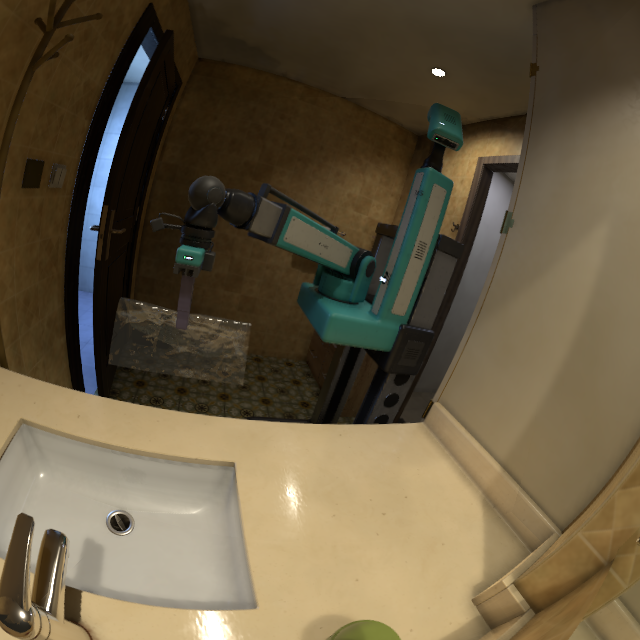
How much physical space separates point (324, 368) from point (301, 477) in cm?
175.4

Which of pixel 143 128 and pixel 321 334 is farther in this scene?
pixel 143 128

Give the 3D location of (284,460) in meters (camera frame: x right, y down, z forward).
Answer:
(-0.072, 0.283, 0.522)

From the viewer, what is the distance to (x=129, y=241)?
5.236 feet

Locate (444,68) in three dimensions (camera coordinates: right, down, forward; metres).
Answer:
(0.712, -1.439, 1.058)

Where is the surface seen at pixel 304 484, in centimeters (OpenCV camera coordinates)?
(-2.9, 31.2, 47.6)

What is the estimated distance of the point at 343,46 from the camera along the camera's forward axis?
44.91 inches

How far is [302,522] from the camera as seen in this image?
0.391 metres

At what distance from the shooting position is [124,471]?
0.415 meters

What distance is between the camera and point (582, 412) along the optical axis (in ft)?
1.231

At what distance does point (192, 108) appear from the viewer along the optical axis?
1.604 metres

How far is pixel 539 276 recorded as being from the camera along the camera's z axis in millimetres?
528

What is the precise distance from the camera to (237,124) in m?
1.767

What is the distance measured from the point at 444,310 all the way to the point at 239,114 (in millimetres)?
2115

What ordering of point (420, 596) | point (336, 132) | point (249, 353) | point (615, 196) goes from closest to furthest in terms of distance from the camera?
point (420, 596)
point (615, 196)
point (336, 132)
point (249, 353)

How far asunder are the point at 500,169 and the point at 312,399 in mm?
2151

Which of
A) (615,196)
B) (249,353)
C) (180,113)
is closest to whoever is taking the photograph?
(615,196)

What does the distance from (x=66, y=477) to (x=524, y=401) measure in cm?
102.6

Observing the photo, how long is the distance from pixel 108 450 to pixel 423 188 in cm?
98.3

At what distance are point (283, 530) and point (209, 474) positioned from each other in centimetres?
19.6

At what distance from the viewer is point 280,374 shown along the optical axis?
236.5 centimetres

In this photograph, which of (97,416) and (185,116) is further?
(185,116)

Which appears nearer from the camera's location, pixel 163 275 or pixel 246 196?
pixel 246 196
